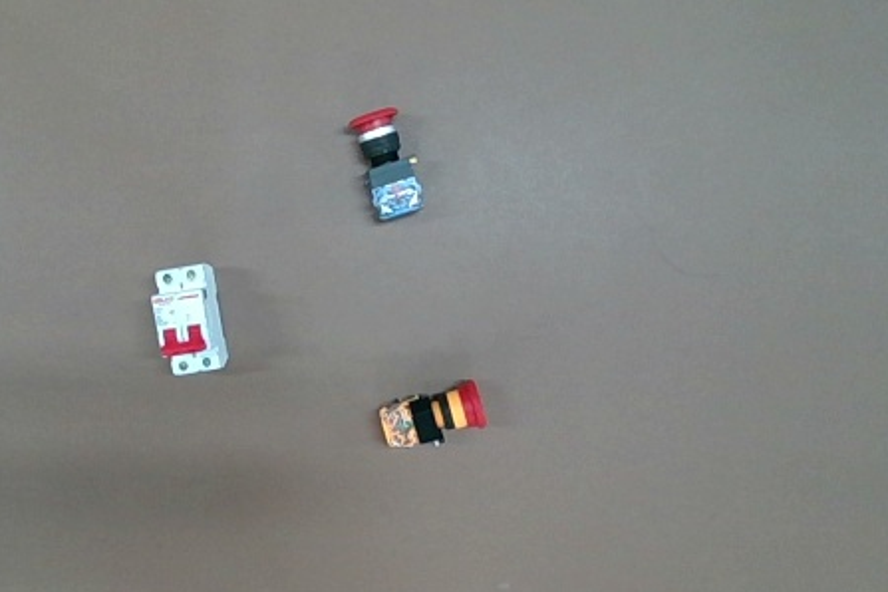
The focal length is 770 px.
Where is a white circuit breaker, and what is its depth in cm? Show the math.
Position in the image: (187, 314)
Edge pixels: (178, 266), (197, 372)
Apparent size = √((197 - 178)² + (372 - 266)²) = 108 px
Real size ≈ 7.8 cm
Distance from the camera = focal length · real size / apparent size = 770 · 7.8 / 108 = 55.6 cm
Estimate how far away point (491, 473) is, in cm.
61.1
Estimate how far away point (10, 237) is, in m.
0.597
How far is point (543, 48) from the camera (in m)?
0.573
